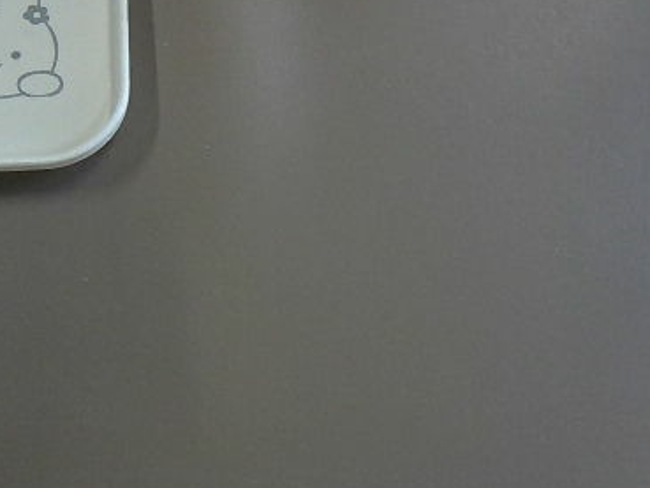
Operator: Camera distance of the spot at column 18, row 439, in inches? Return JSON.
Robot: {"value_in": 11.9}
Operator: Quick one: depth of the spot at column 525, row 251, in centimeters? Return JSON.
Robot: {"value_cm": 33.6}
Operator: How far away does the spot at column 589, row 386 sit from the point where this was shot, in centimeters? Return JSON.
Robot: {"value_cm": 32.0}
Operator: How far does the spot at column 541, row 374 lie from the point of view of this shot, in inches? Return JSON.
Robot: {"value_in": 12.6}
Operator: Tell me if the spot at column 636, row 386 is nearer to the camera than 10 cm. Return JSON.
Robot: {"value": false}
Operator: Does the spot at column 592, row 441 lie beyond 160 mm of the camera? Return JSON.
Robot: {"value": true}
